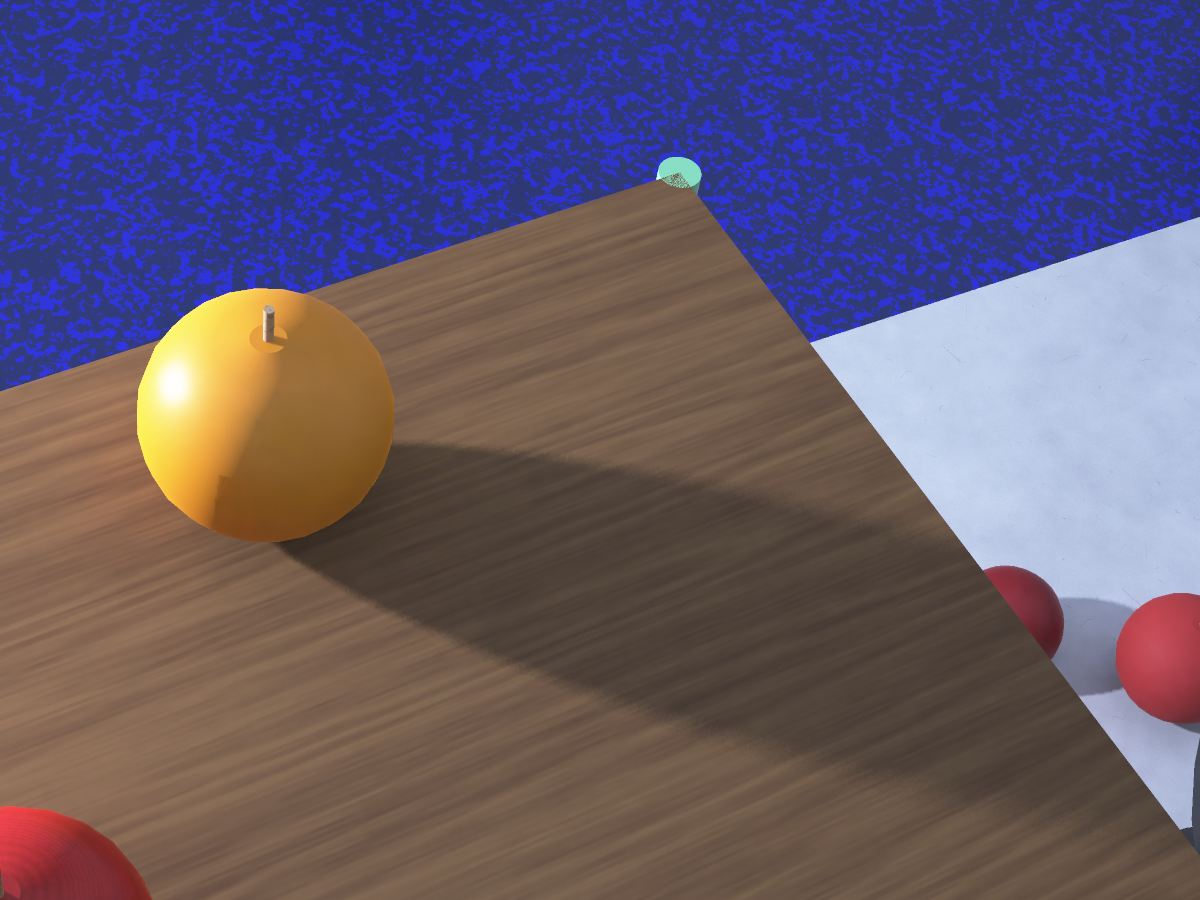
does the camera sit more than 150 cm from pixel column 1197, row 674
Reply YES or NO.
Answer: NO
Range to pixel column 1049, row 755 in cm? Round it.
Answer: 57 cm
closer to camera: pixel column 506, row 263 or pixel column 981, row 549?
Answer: pixel column 506, row 263
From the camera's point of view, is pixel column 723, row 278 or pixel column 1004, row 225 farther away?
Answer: pixel column 1004, row 225
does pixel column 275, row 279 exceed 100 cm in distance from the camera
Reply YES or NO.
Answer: YES
